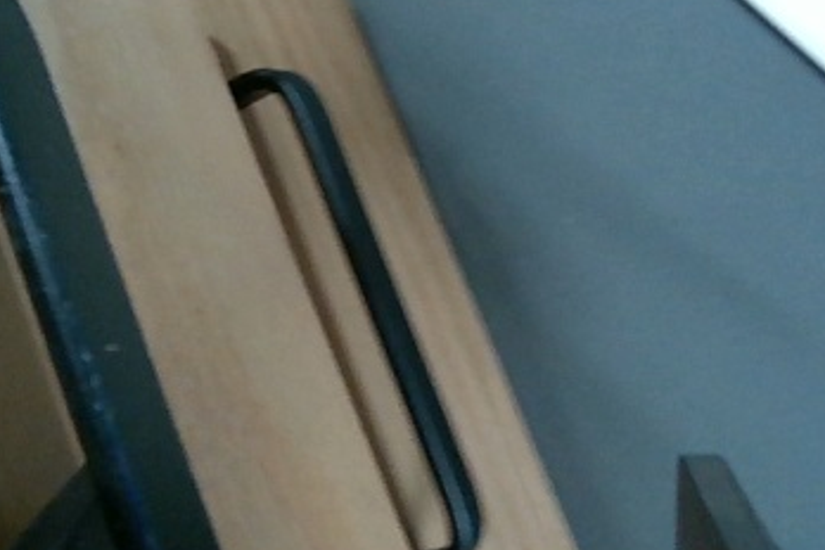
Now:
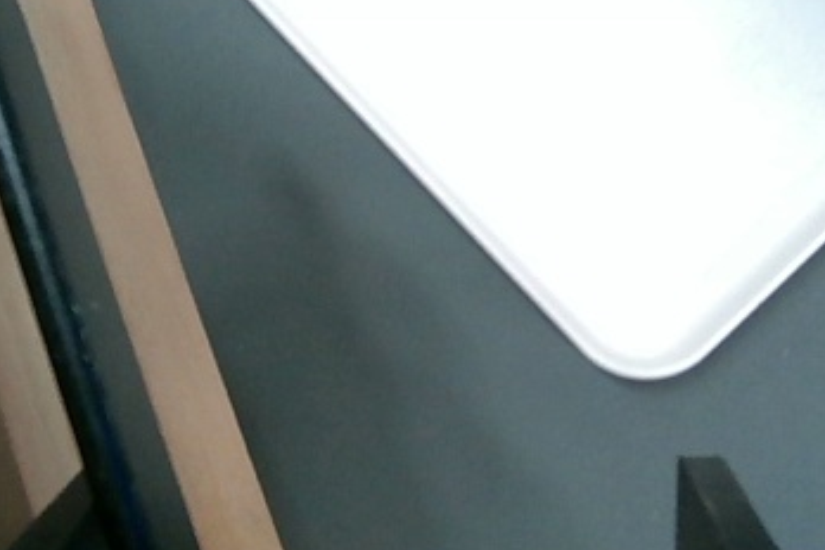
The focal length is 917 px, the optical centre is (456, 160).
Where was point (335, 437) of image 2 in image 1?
[681, 310]
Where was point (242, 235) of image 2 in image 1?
[566, 99]
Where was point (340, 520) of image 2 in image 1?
[690, 397]
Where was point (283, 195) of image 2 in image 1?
[608, 52]
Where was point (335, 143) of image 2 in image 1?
out of view
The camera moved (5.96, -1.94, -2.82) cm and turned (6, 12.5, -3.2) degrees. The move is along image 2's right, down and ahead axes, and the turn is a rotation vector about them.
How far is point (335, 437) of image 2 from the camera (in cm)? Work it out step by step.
Match in image 1: (681, 310)
Lens distortion: small
Corrected for the turn = (681, 310) rotated by (-6, -12.5, 3.2) degrees = (468, 412)
Shift in x = 468 - 335 = 133 px
Pixels from centre = 468 - 456 = 12 px
Depth = (focal length * move right - pixels from centre * move ahead) / shift = (917 * 5.96 - 12 * (-2.82)) / 133 = (5465.32 - (-33.84)) / 133 = 5499.16 / 133 = 41.3 cm
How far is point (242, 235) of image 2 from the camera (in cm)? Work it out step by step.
Match in image 1: (566, 99)
Lens distortion: small
Corrected for the turn = (566, 99) rotated by (-6, -12.5, 3.2) degrees = (366, 196)
Shift in x = 366 - 242 = 124 px
Pixels from centre = 366 - 456 = -90 px
Depth = (focal length * move right - pixels from centre * move ahead) / shift = (917 * 5.96 - (-90) * (-2.82)) / 124 = (5465.32 - 253.8) / 124 = 5211.52 / 124 = 42.0 cm
